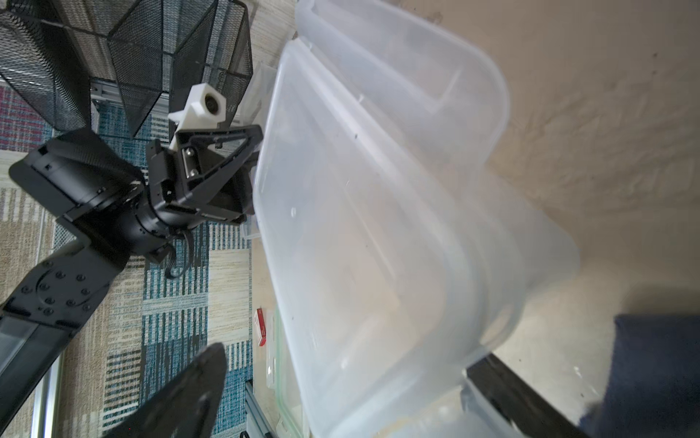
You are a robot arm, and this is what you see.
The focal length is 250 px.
* **sensor-to-pixel (95, 420) distance (metres):** 0.552
* **camera-to-pixel (103, 91) distance (metres):** 0.529
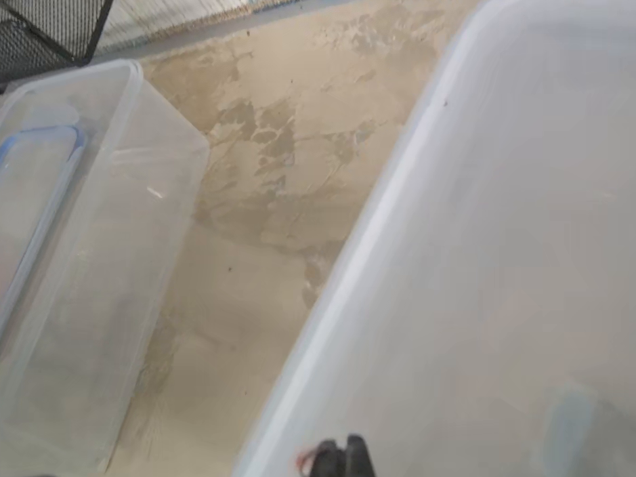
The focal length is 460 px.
* **sensor-to-pixel (299, 164) distance (metres):** 0.313
* **camera-to-pixel (316, 463) distance (metres):** 0.090
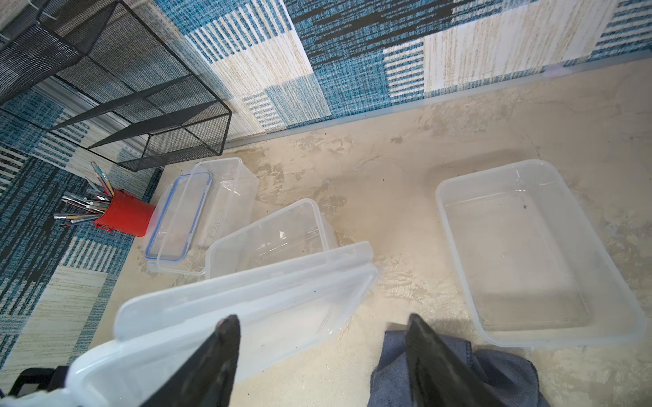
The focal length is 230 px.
* **sensor-to-pixel (554, 339) distance (metres):** 0.283
* **camera-to-pixel (139, 279) distance (metres):** 0.602
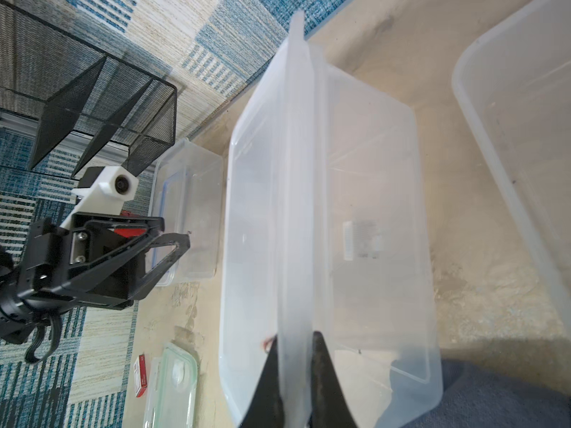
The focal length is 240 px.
* **sensor-to-pixel (158, 224) distance (metres):** 0.233
* **camera-to-pixel (186, 310) distance (metres):** 0.492
